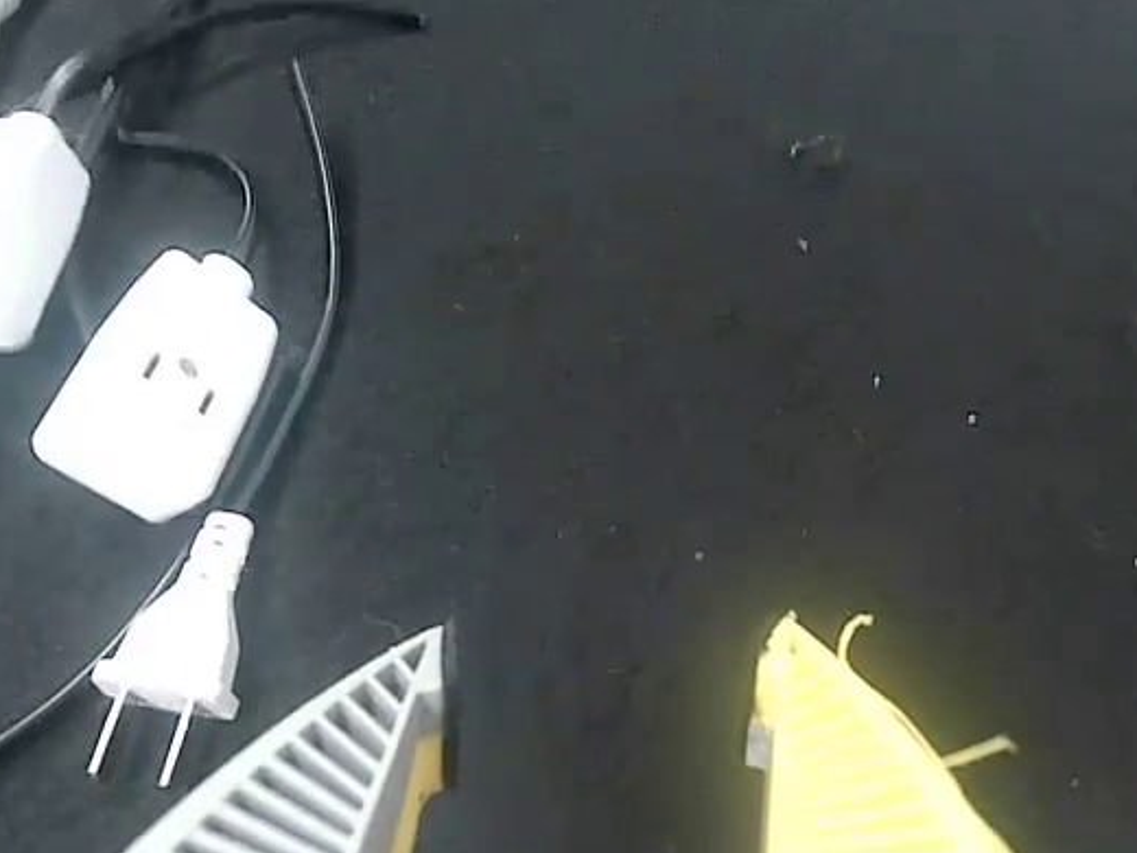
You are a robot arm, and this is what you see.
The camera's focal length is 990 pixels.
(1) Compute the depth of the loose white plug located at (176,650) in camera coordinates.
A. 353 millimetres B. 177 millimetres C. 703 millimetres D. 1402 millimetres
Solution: B
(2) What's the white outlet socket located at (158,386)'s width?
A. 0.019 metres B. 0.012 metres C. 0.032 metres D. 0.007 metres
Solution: C
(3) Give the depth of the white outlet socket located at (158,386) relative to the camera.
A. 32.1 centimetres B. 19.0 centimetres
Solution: B
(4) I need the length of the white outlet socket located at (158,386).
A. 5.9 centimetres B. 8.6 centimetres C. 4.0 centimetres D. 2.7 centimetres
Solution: A
